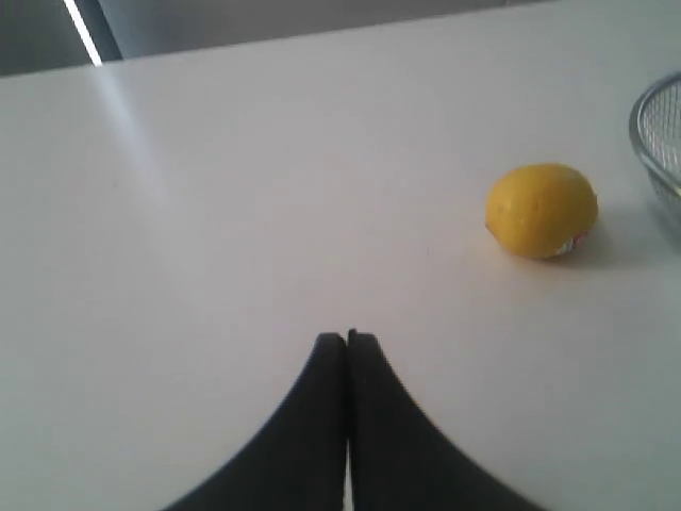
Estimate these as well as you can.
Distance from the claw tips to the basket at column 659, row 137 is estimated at 32.4 cm.
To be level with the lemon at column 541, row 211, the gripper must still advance 17.8 cm.
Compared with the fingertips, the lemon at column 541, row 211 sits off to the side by 11.1 cm to the right.
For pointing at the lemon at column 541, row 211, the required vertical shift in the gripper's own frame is down.
